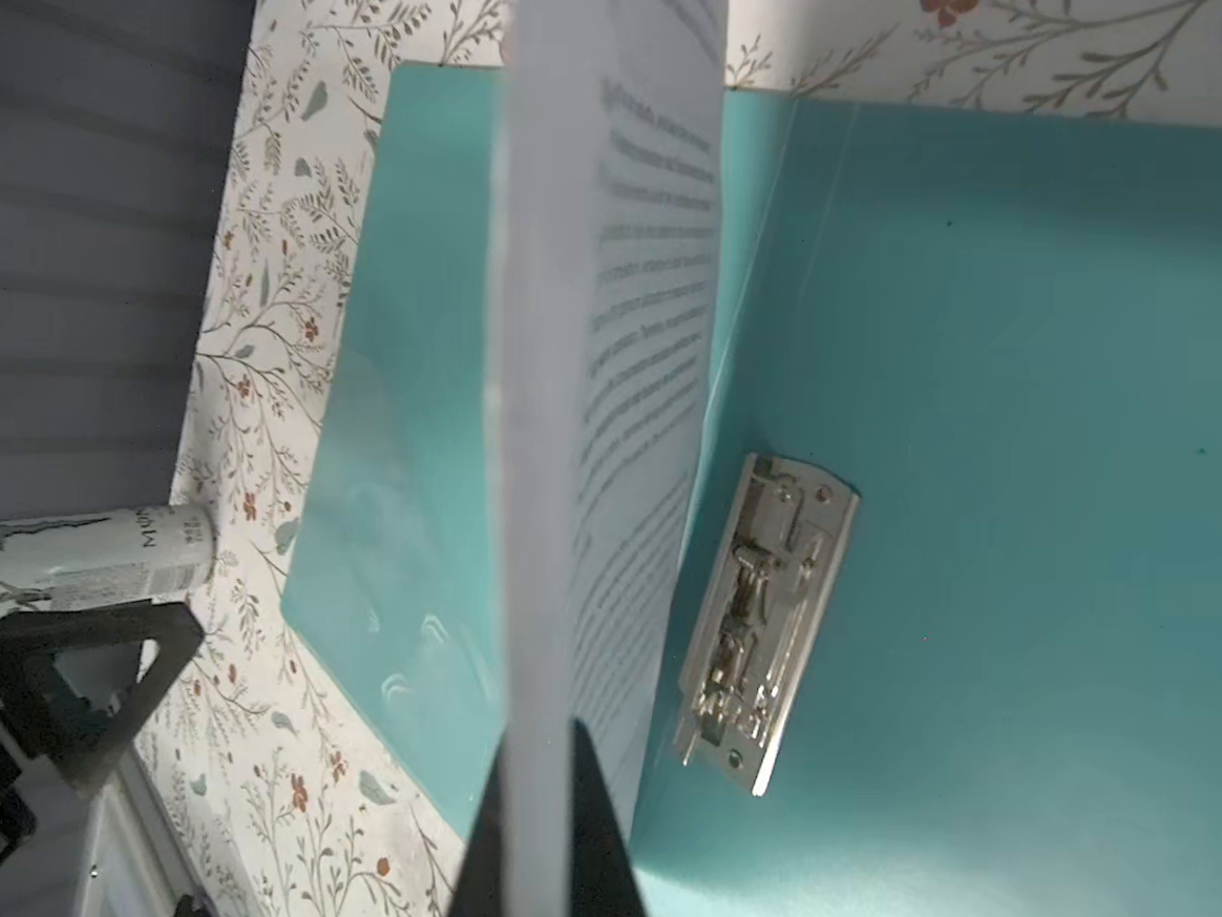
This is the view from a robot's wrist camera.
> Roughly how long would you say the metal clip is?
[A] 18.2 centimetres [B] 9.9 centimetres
B
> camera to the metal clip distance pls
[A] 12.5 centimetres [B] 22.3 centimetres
B
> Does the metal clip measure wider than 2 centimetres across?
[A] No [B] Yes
B
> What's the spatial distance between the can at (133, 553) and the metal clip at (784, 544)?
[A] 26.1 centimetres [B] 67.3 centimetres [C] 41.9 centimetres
C
